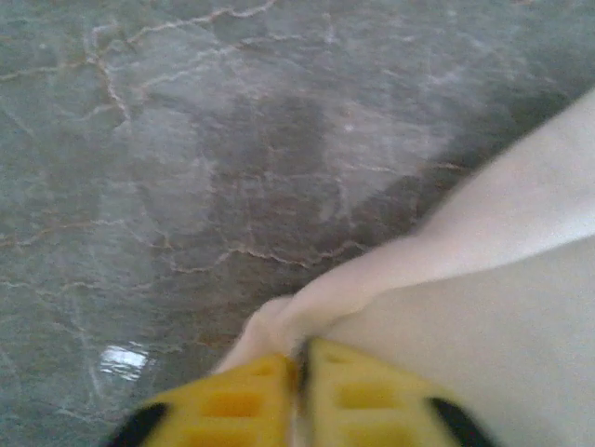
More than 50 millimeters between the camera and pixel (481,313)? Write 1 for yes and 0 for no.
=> 1
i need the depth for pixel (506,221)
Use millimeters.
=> 86 millimeters.
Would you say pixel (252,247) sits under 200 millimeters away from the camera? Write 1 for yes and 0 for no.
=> 1
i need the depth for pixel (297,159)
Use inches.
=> 3.3 inches.
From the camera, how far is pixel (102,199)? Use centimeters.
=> 8.2 centimeters.
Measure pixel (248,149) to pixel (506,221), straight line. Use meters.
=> 0.063 meters.
